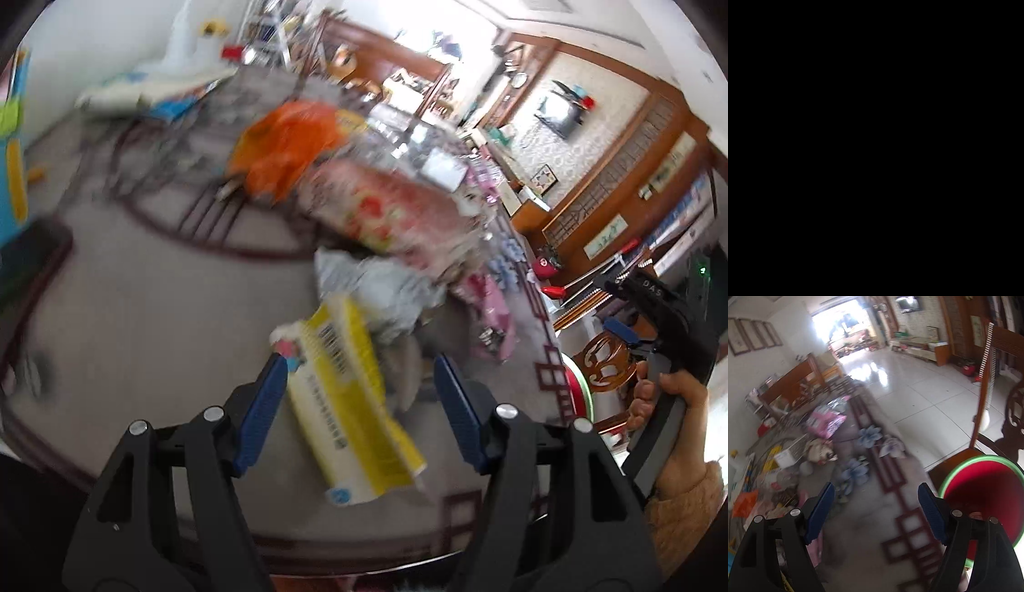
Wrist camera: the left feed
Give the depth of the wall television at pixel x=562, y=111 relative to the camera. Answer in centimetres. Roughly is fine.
210 cm or so.
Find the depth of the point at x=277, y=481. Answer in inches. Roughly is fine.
The point at x=277, y=481 sits about 5 in away.
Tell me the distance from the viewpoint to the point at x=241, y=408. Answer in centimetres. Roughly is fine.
8 cm or so.
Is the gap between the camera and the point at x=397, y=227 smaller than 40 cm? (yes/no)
Yes
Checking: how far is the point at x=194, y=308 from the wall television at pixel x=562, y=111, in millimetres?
About 3656 mm, straight-line.
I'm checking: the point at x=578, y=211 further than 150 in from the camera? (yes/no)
No
